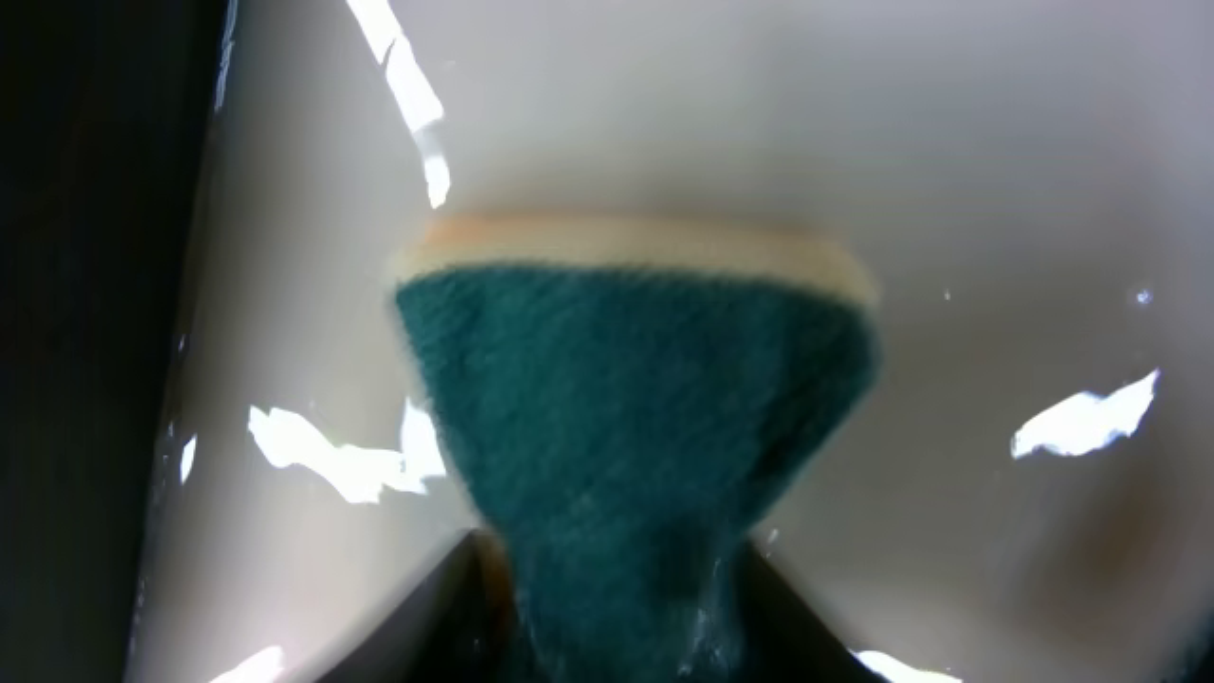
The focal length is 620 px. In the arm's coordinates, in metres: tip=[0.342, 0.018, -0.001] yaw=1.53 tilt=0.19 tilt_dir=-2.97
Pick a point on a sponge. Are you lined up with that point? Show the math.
Sponge: pixel (642, 350)
Going straight down, the gripper lands at: (601, 560)
Offset right in the picture ≈ 0.005 m
Offset up in the picture ≈ 0.036 m
Picture right, in the arm's axes = (cos(yaw), sin(yaw)) = (cos(1.53), sin(1.53)) = (0.041, 0.999)
Picture up, in the arm's axes = (-sin(yaw), cos(yaw)) = (-0.999, 0.041)
Move = offset right × picture right + offset up × picture up = 0.005 × (0.041, 0.999) + 0.036 × (-0.999, 0.041) = (-0.036, 0.006) m
Goal = tip + move = (0.342, 0.018) + (-0.036, 0.006) = (0.306, 0.024) m
Length of the move = √((-0.036)² + 0.006²) = 0.036 m
Lined up (within 0.02 m)? 0.036 ≥ 0.02, so no
